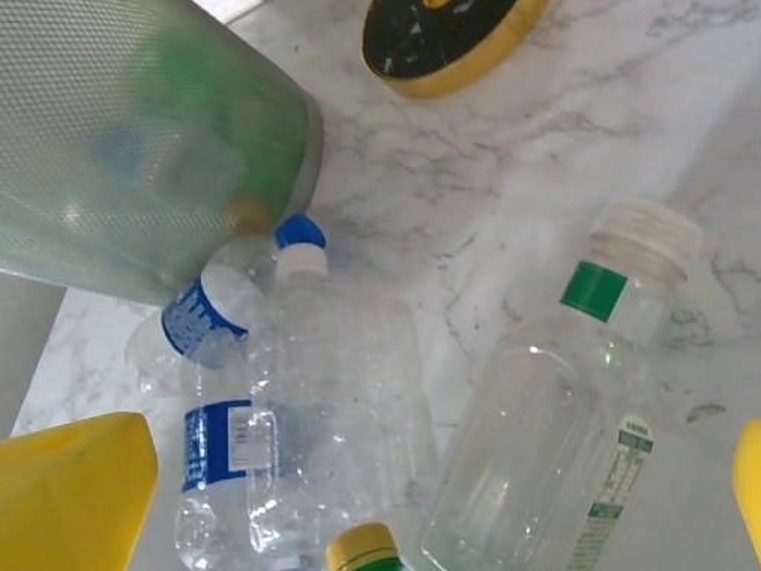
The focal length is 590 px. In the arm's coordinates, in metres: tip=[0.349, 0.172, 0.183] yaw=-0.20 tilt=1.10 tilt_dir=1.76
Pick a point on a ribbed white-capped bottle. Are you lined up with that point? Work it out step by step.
Ribbed white-capped bottle: at (562, 425)
Spot straight below the gripper: (729, 518)
Error right in the image ~ -0.034 m
Error up in the image ~ 0.027 m
Image right, in the arm's axes = (cos(yaw), sin(yaw)) = (cos(-0.20), sin(-0.20)) = (0.980, -0.199)
Image up, in the arm's axes = (-sin(yaw), cos(yaw)) = (0.199, 0.980)
Move = error right * image right + error up * image up = -0.034 * (0.980, -0.199) + 0.027 * (0.199, 0.980) = (-0.028, 0.033) m
Goal = tip + move = (0.349, 0.172) + (-0.028, 0.033) = (0.321, 0.205) m
Distance to move = sqrt((-0.028)**2 + 0.033**2) = 0.043 m
Lined up (within 0.02 m)? 0.043 >= 0.02, so no
